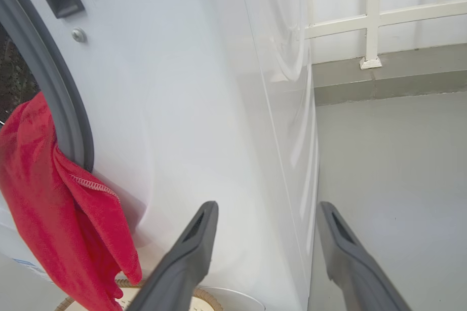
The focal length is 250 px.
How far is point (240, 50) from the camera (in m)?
0.142
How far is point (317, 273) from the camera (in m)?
0.481
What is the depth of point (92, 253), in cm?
27.1
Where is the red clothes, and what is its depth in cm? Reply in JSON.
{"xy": [62, 215], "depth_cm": 24.5}
